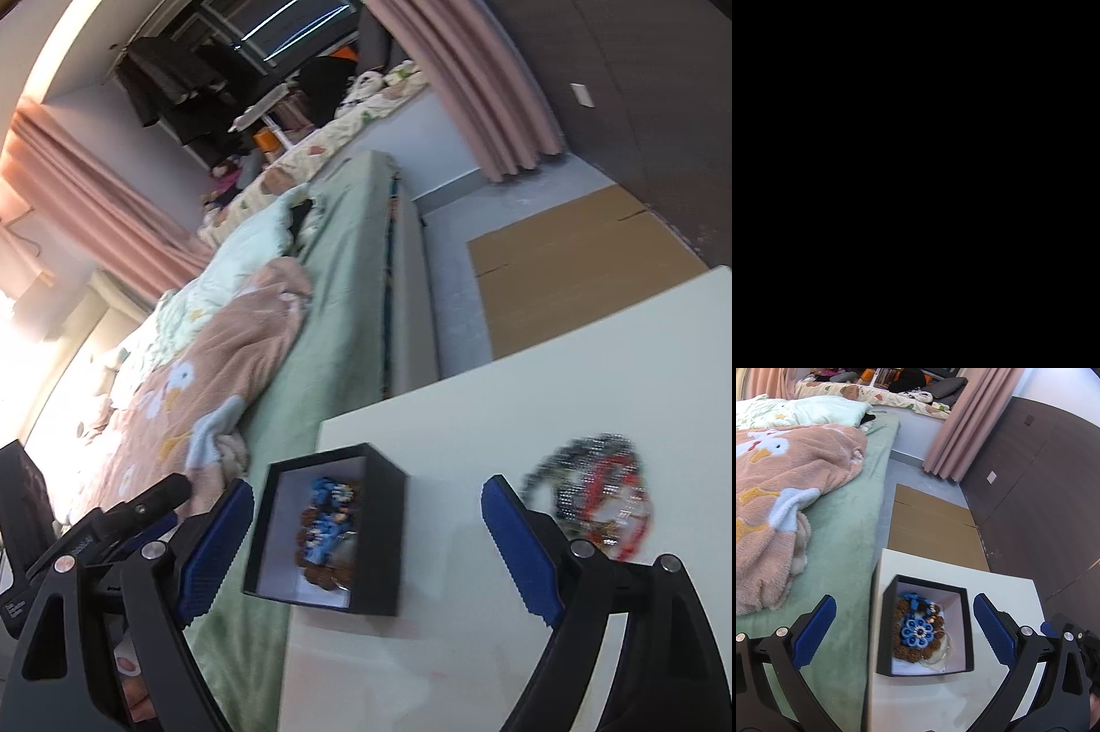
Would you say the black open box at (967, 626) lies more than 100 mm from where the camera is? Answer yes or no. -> yes
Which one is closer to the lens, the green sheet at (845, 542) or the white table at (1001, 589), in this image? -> the green sheet
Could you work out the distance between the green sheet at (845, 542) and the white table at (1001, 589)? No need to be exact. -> around 346 mm
